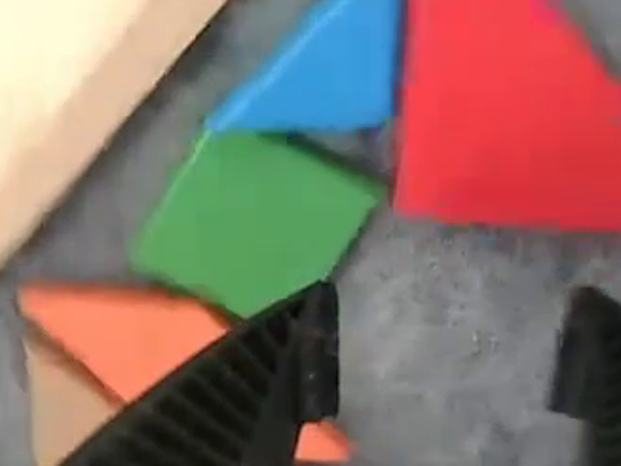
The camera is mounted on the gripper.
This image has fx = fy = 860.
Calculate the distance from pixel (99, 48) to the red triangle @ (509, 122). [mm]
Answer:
approx. 79 mm
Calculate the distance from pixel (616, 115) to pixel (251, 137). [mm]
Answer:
approx. 72 mm
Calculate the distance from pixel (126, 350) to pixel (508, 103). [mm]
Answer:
approx. 90 mm
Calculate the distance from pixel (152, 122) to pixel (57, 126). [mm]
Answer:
approx. 19 mm
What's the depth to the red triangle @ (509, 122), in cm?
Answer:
approx. 16.5 cm
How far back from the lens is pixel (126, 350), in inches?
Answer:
approx. 7.0 in
